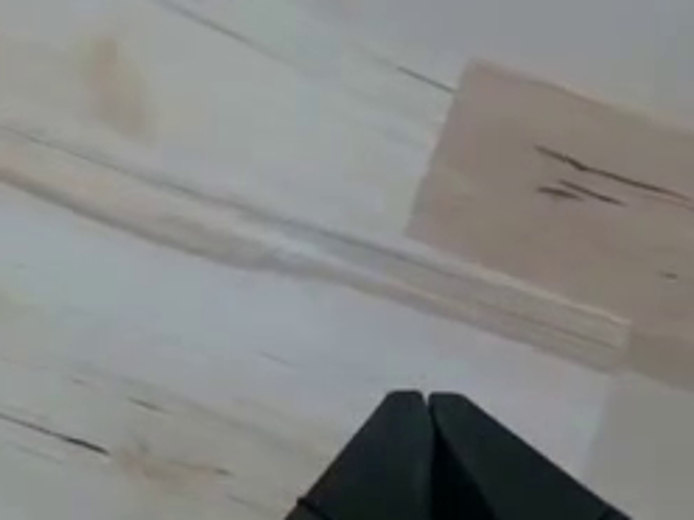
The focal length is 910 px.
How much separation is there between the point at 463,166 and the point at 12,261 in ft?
0.329

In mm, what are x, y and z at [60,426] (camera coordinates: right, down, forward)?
(-60, 35, 189)

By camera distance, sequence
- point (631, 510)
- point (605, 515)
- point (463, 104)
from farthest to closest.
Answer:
point (463, 104), point (631, 510), point (605, 515)

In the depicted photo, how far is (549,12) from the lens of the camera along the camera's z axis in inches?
8.16

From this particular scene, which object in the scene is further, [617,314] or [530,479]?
[617,314]

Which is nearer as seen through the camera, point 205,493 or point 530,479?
point 530,479

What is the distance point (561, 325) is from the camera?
7.54 inches

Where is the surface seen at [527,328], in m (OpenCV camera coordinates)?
(0.038, 0.014, 0.192)

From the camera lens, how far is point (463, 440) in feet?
0.284

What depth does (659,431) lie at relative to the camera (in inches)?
7.33

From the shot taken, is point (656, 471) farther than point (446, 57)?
No

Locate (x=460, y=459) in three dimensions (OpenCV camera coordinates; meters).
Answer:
(0.010, 0.018, 0.082)

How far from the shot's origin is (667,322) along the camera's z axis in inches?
7.52

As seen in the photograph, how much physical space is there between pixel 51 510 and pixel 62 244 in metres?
0.056

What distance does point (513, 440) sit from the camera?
8.7cm

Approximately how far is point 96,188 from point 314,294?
0.177 ft

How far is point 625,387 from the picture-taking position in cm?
18.8

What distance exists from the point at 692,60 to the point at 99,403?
0.491ft

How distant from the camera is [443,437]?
0.088 metres

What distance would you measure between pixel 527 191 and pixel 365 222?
0.036 meters

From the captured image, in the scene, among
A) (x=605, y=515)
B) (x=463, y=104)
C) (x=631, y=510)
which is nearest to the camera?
(x=605, y=515)

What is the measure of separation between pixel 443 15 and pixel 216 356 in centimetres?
9.2

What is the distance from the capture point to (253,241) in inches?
7.76
